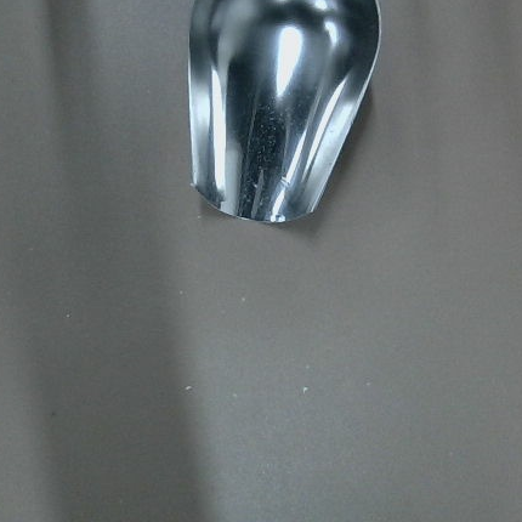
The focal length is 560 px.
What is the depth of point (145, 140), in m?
0.322
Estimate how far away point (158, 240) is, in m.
0.323
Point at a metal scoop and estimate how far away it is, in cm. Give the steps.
Position in the image: (284, 39)
Edge pixels: (189, 80), (368, 80)
Apparent size = 368 - 189 = 179 px
Physical size ≈ 9.6 cm
Depth = focal length × physical size / apparent size = 560 × 9.6 / 179 = 30.0 cm
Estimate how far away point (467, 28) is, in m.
0.321
